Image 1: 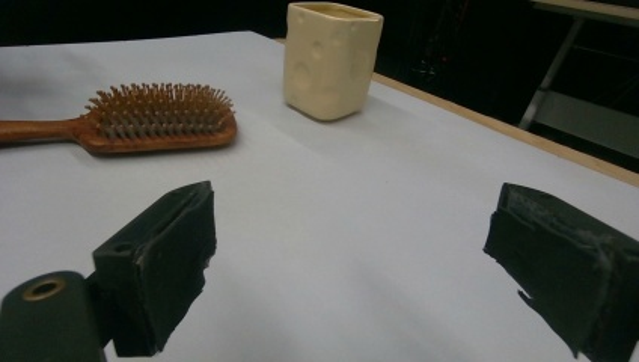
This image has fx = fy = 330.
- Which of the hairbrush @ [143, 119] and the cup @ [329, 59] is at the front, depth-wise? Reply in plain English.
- The hairbrush is nearer.
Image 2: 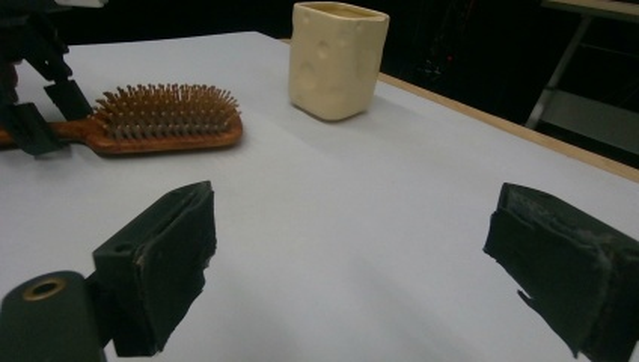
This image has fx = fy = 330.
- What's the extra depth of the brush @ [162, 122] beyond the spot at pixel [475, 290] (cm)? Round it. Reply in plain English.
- by 7 centimeters
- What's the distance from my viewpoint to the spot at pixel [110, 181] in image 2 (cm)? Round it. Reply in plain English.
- Roughly 25 centimeters.
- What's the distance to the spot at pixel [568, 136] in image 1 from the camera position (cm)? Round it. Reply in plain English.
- Its depth is about 148 centimeters.
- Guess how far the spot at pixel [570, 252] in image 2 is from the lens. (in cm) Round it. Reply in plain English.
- 7 centimeters, roughly.
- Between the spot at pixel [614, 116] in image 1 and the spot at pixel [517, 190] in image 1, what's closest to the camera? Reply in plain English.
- Looks like the spot at pixel [517, 190] in image 1.
